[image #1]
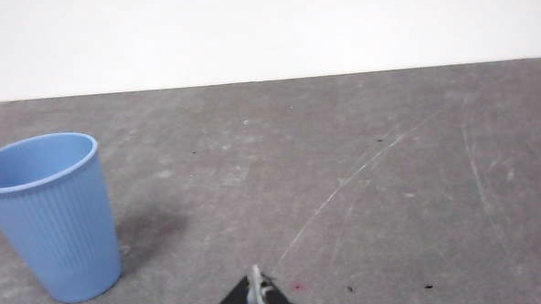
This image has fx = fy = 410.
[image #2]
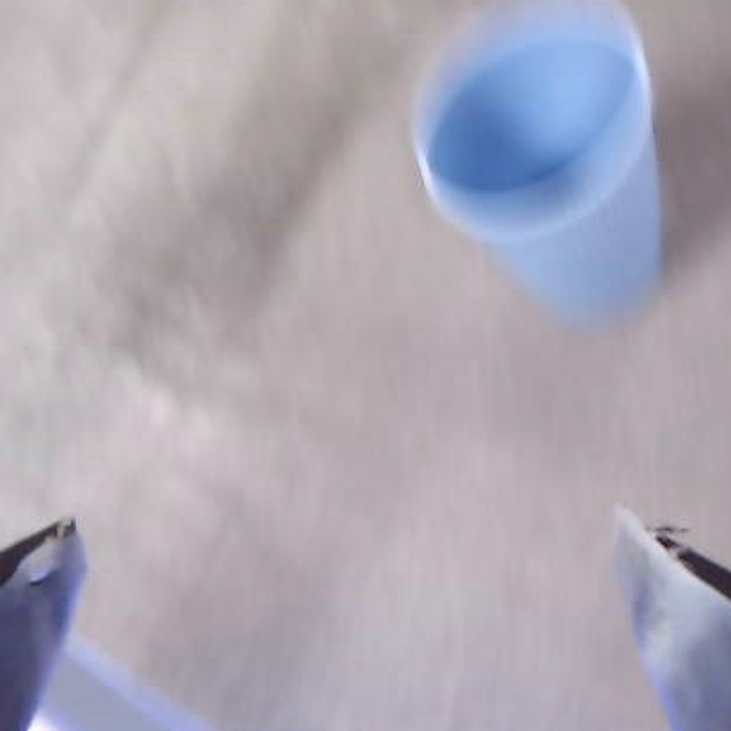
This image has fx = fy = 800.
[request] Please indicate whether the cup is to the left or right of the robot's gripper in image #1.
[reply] left
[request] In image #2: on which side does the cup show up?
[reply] right
